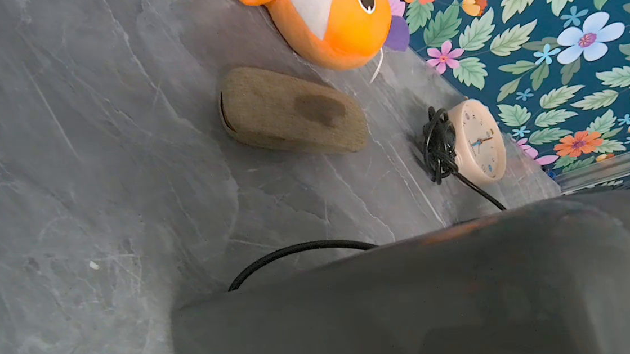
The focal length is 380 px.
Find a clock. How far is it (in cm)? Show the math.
Location: (479, 139)
Endpoints: (471, 99), (485, 184)
Apparent span = sqrt((485 - 471)^2 + (184 - 99)^2) = 86 px
Actual span ≈ 13.1 cm
Distance = focal length * actual span / apparent span = 380 * 13.1 / 86 = 57.9 cm
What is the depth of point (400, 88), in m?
0.53
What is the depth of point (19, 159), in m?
0.23
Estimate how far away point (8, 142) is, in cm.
23.0
